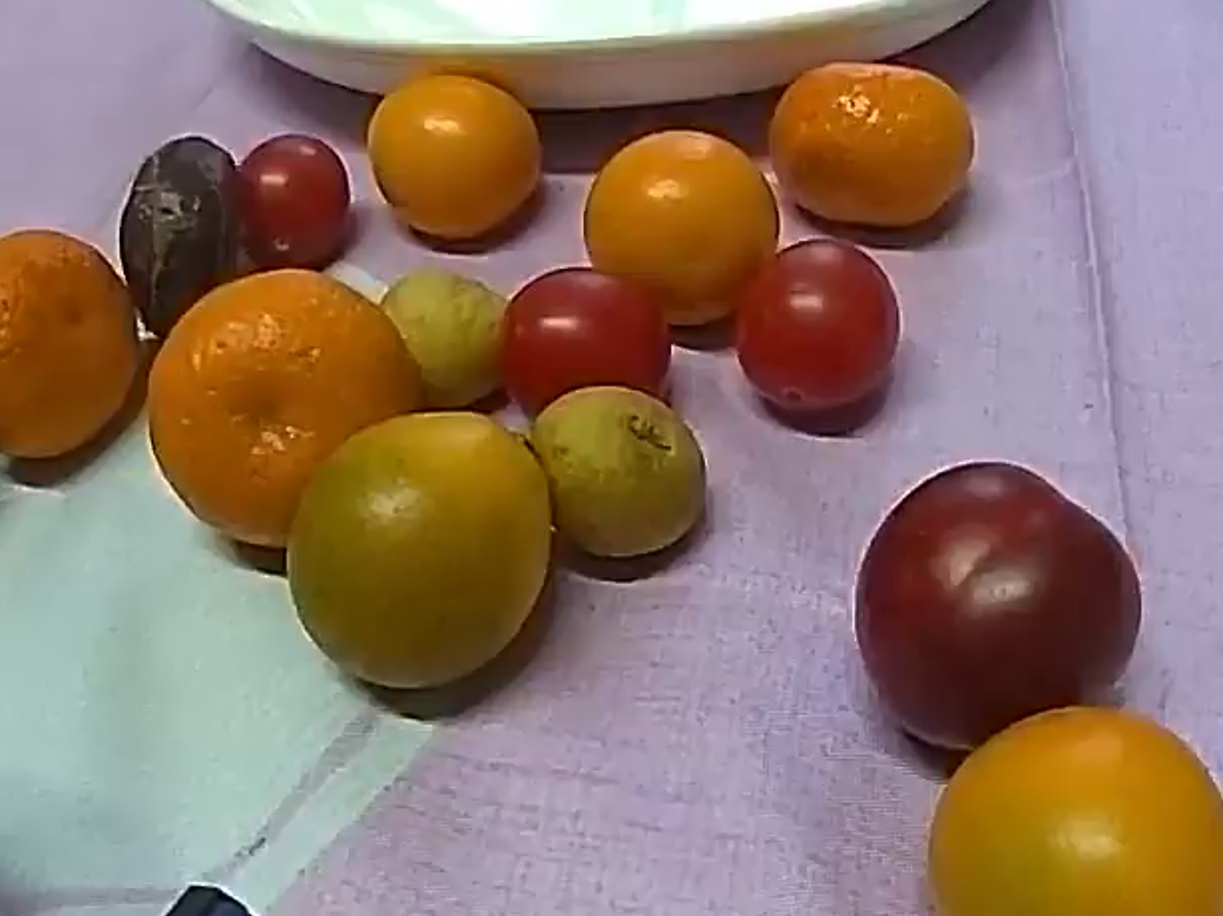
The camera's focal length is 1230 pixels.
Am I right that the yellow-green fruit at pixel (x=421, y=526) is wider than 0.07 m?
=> no
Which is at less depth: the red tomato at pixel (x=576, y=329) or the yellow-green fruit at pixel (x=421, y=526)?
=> yellow-green fruit
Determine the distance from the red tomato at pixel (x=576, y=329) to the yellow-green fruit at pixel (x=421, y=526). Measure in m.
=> 0.052
